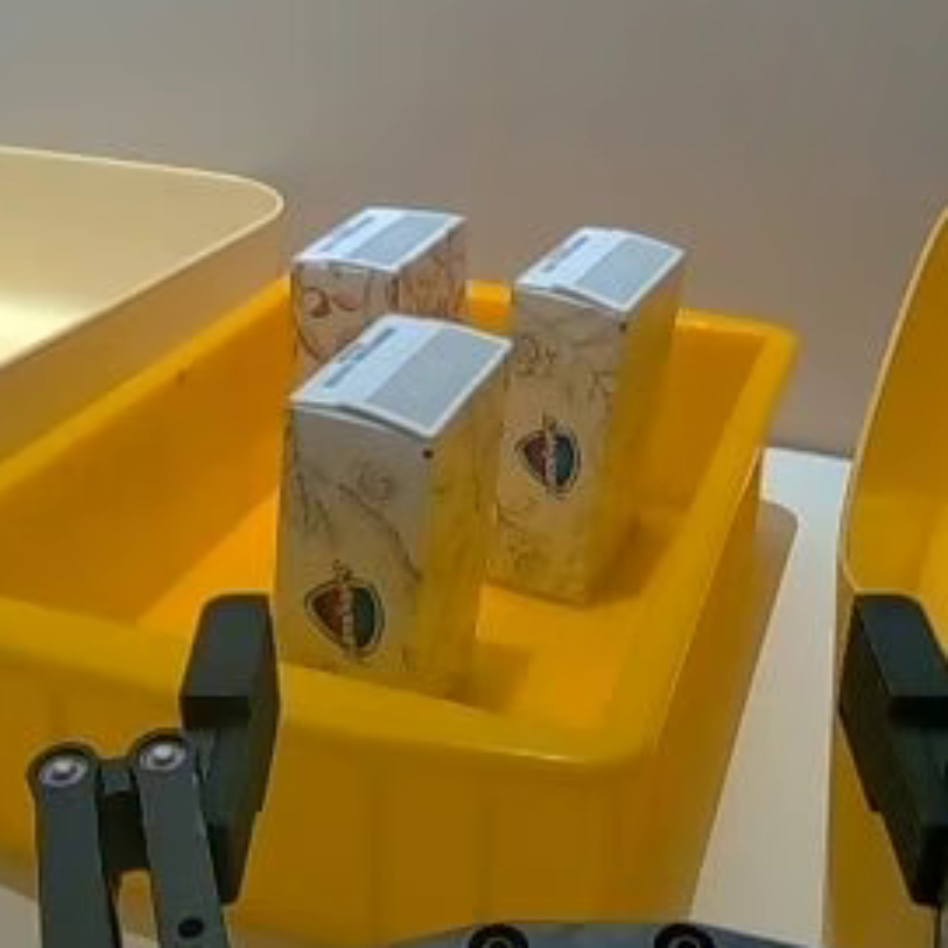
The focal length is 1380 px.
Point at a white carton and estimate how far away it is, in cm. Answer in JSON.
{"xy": [592, 309], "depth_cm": 37.7}
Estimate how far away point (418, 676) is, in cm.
32.4
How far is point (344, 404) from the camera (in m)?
0.300
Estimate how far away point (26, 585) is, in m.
0.348
